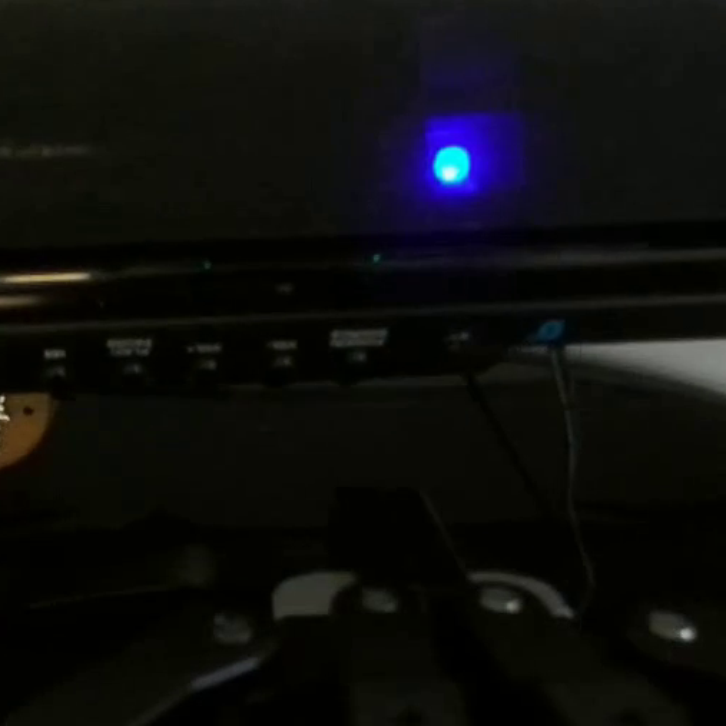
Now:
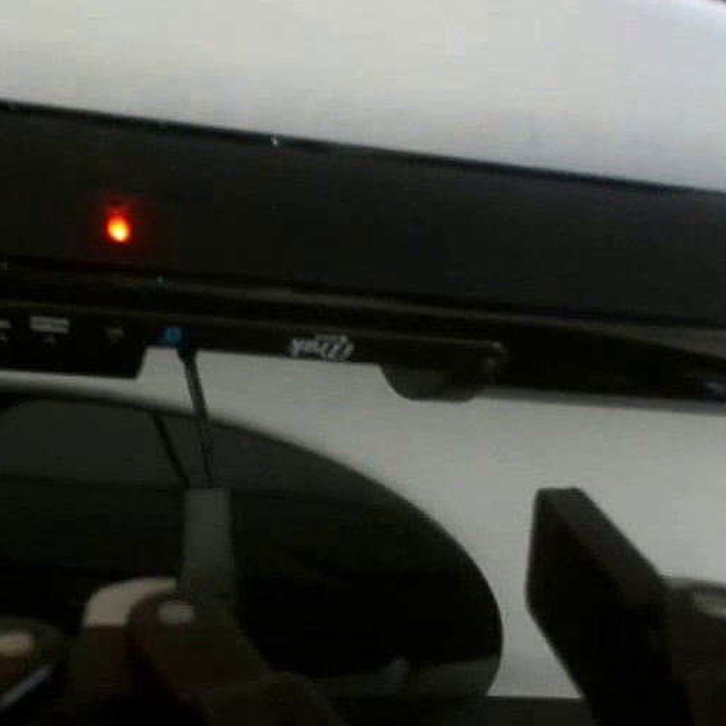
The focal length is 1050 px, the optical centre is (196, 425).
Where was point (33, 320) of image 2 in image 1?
[334, 335]
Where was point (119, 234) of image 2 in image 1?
[453, 176]
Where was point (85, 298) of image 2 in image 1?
[413, 295]
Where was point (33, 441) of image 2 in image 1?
[299, 404]
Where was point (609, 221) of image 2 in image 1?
out of view
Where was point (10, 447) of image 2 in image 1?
[270, 414]
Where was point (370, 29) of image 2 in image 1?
out of view
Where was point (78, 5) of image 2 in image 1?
out of view
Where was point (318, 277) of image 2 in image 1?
out of view
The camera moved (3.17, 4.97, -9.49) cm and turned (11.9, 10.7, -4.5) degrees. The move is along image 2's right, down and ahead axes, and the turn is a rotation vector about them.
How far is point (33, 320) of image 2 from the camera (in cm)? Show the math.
Same point in image 1: (334, 335)
Lens distortion: small
Corrected for the turn = (334, 335) rotated by (-11.9, -10.7, 4.5) degrees = (135, 558)
Shift in y = 558 - 320 = 238 px
Pixels from centre = 558 - 425 = 133 px
Depth = (focal length · move down - pixels from centre · move ahead) / shift = (1050 · 4.97 - 133 · (-9.49)) / 238 = (5218.5 - (-1262.17)) / 238 = 6480.67 / 238 = 27.2 cm
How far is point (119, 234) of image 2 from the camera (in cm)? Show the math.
Same point in image 1: (453, 176)
Lens distortion: small
Corrected for the turn = (453, 176) rotated by (-11.9, -10.7, 4.5) degrees = (257, 415)
Shift in y = 415 - 234 = 181 px
Pixels from centre = 415 - 425 = -10 px
Depth = (focal length · move down - pixels from centre · move ahead) / shift = (1050 · 4.97 - (-10) · (-9.49)) / 181 = (5218.5 - 94.9) / 181 = 5123.6 / 181 = 28.3 cm
